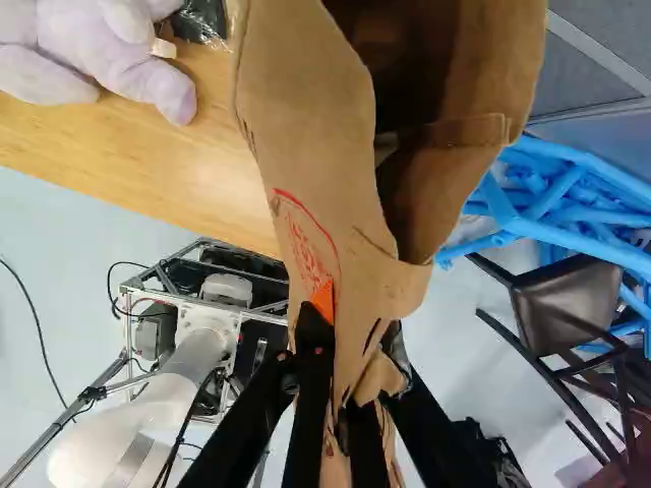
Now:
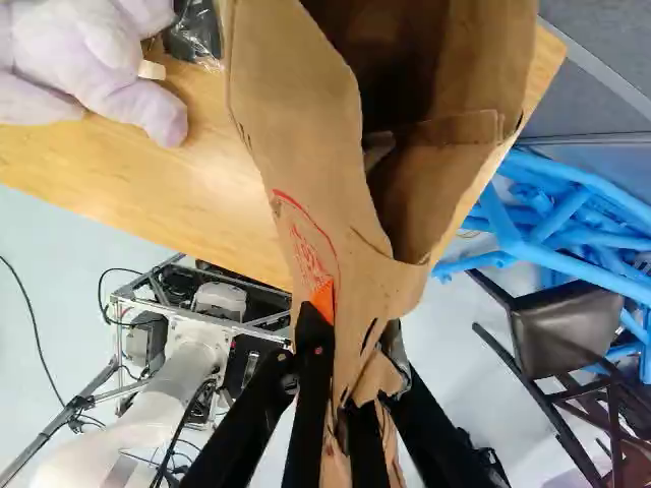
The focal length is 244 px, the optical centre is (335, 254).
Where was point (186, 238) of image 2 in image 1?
[196, 215]
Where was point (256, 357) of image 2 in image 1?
[265, 344]
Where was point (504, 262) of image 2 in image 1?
[503, 240]
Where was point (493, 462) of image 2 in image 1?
[505, 451]
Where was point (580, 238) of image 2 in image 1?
[575, 215]
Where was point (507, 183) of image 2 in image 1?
[502, 167]
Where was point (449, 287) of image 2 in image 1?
[450, 273]
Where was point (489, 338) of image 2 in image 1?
[493, 321]
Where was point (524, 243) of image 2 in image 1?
[521, 218]
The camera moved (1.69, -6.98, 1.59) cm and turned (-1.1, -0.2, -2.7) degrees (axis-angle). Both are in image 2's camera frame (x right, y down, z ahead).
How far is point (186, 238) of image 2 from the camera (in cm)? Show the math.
Same point in image 1: (196, 215)
Lens distortion: small
Without the rotation = (196, 215) rotated by (1.1, 0.2, 2.7) degrees = (199, 204)
Parallax in y = 204 − 238 = -34 px
Pixels from centre = 204 − 254 = -50 px
Depth = (focal length × move down − pixels from centre × move ahead) / parallax = (244 × (-6.98) − (-50) × 1.59) / (-34) = (-1703.12 − (-79.5)) / (-34) = -1623.62 / (-34) = 47.8 cm
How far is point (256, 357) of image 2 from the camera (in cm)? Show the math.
Same point in image 1: (265, 344)
Lens distortion: small
Without the rotation = (265, 344) rotated by (1.1, 0.2, 2.7) degrees = (262, 335)
Parallax in y = 335 − 357 = -22 px
Pixels from centre = 335 − 254 = 81 px
Depth = (focal length × move down − pixels from centre × move ahead) / parallax = (244 × (-6.98) − 81 × 1.59) / (-22) = (-1703.12 − 128.79) / (-22) = -1831.91 / (-22) = 83.3 cm
